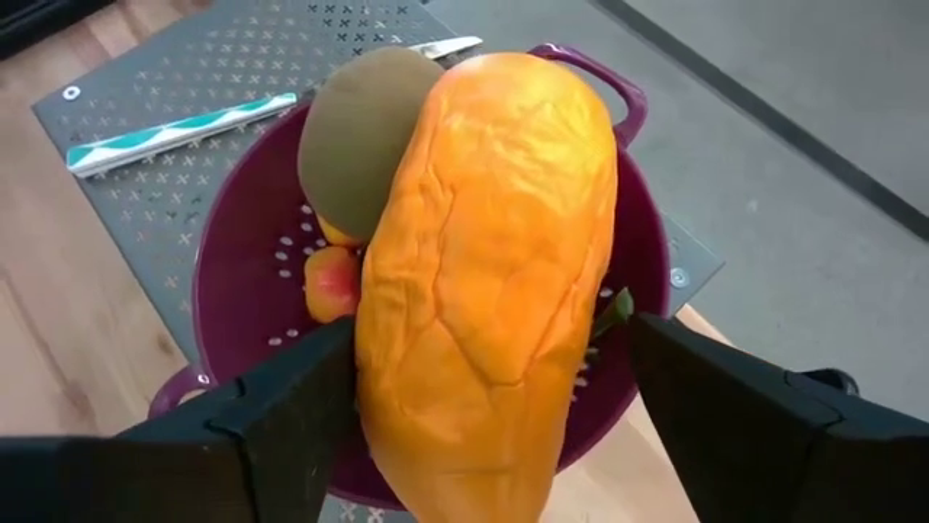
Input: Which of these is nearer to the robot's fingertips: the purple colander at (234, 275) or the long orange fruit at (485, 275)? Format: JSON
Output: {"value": "long orange fruit"}
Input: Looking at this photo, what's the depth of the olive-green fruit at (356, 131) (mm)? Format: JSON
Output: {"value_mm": 136}
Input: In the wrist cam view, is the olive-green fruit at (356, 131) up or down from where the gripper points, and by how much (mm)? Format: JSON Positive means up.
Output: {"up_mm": 42}
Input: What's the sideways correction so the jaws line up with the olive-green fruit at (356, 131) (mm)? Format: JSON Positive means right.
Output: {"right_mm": -41}
